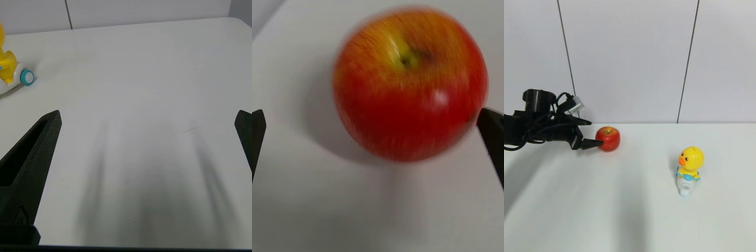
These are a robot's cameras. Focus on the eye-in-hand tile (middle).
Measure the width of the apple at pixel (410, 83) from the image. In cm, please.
The real-world width of the apple at pixel (410, 83) is close to 8.1 centimeters.
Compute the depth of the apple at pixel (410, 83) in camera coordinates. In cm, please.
In camera coordinates, the apple at pixel (410, 83) has a depth of 13.4 centimeters.
